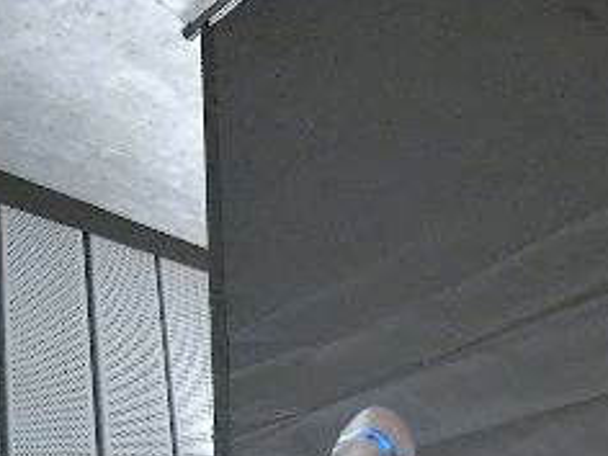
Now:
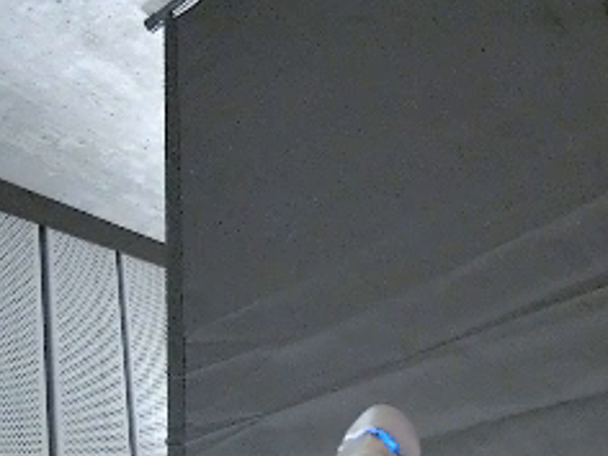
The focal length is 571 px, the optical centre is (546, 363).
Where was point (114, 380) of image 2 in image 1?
[156, 380]
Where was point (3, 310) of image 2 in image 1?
[52, 314]
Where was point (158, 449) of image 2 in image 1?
[203, 446]
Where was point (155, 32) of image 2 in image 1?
[192, 40]
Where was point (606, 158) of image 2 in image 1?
out of view
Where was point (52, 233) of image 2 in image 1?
[95, 238]
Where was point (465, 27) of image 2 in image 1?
[497, 25]
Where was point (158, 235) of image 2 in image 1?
[197, 239]
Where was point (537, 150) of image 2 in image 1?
[571, 146]
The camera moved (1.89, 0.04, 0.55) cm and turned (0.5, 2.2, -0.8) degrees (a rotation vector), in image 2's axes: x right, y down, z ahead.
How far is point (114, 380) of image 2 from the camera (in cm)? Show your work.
Same point in image 1: (156, 380)
Lens distortion: small
Without the rotation = (156, 380) rotated by (-0.5, -2.2, 0.8) degrees = (123, 380)
Shift in x = 123 - 114 = 9 px, too small to triangulate
Estimated depth ≈ 153.0 cm
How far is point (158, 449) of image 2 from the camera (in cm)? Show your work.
Same point in image 1: (203, 446)
Lens distortion: small, but non-square pixels can throw off triangulation
Estimated depth ≈ 160.1 cm
